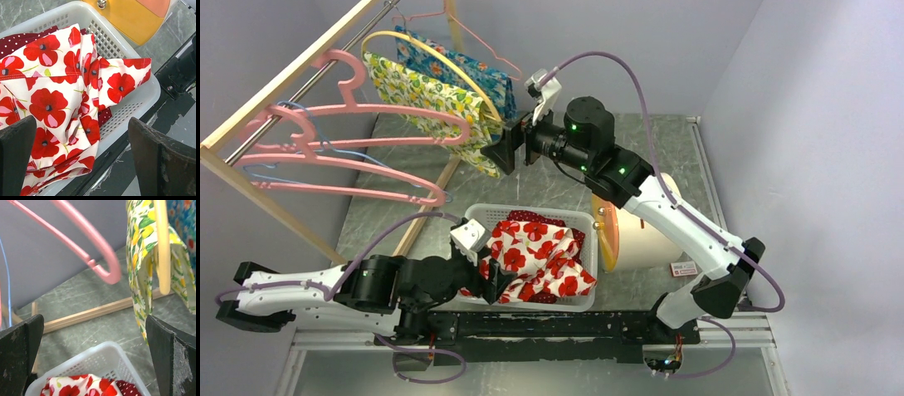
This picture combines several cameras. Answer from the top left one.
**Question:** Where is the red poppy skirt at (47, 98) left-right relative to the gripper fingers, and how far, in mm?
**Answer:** Looks like 59 mm to the left.

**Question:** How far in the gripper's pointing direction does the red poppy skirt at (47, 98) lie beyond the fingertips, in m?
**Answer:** Around 0.092 m to go.

